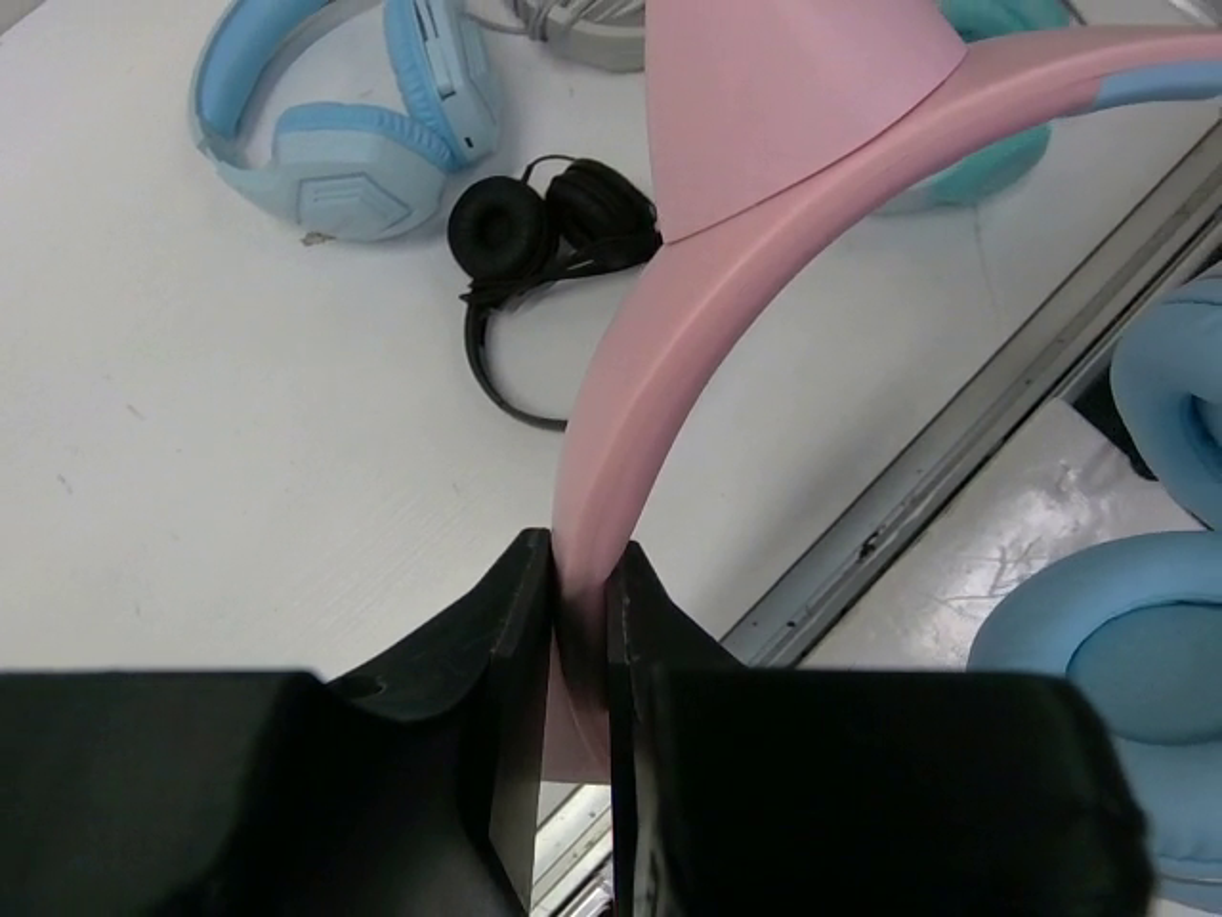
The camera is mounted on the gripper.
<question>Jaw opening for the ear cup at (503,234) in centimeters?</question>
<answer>A grasp on the ear cup at (503,234) requires a jaw opening of about 6.7 centimeters.</answer>
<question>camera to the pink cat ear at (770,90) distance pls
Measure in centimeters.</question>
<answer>The distance between the camera and the pink cat ear at (770,90) comes out to 10.1 centimeters.</answer>
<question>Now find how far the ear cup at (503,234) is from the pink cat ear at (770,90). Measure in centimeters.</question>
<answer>The straight-line distance between the pink cat ear at (770,90) and the ear cup at (503,234) is 39.3 centimeters.</answer>
